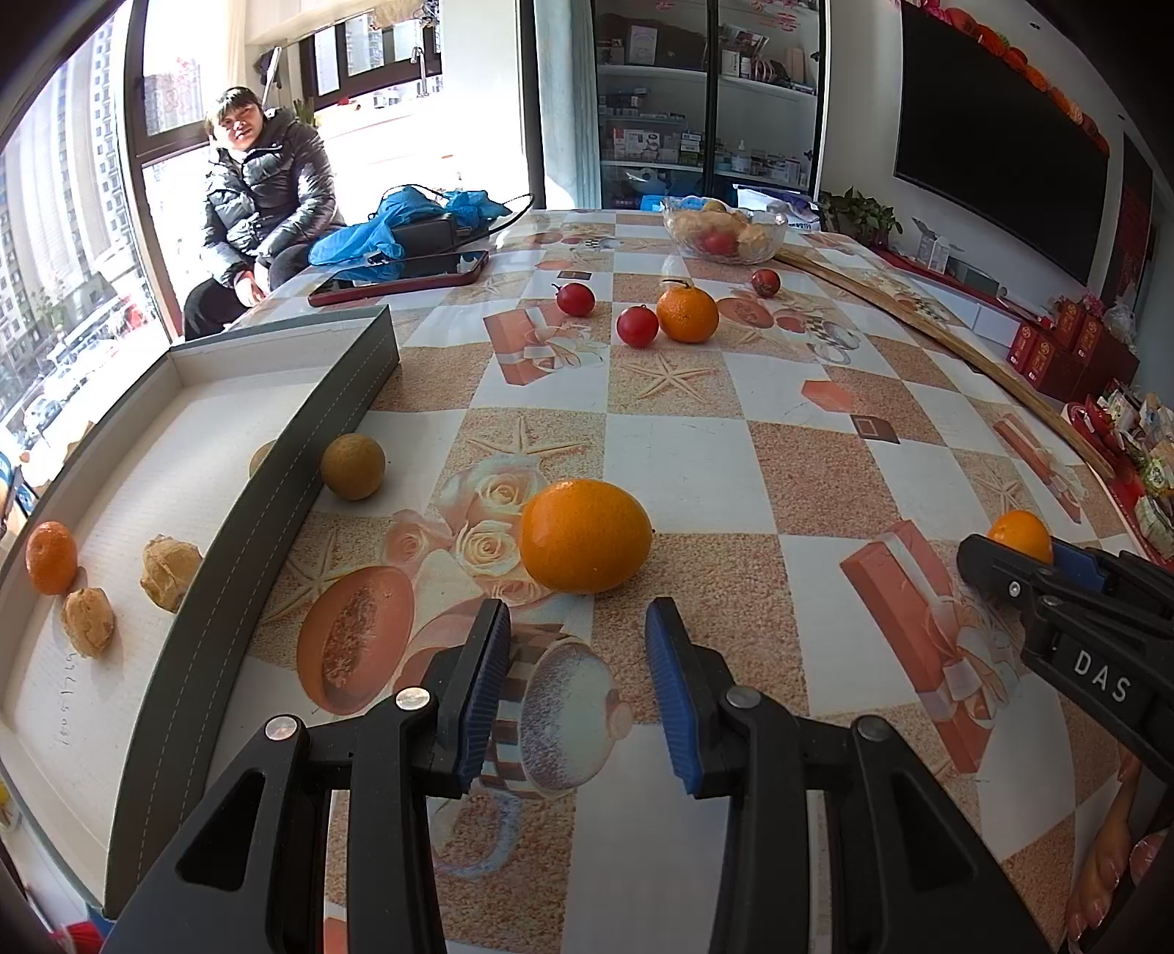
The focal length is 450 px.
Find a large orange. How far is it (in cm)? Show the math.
Position in the image: (585, 538)
Opposite edges: (519, 536), (651, 536)
Apparent size = 651 - 519 = 132 px
Real size: about 3.7 cm
Depth = focal length * real size / apparent size = 450 * 3.7 / 132 = 12.6 cm
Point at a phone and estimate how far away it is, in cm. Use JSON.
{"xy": [352, 282], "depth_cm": 33.5}
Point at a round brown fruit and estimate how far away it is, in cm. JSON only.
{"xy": [352, 461], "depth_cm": 15.0}
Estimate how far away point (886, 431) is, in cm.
18.8
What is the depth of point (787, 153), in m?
1.300
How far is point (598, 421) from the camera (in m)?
0.192
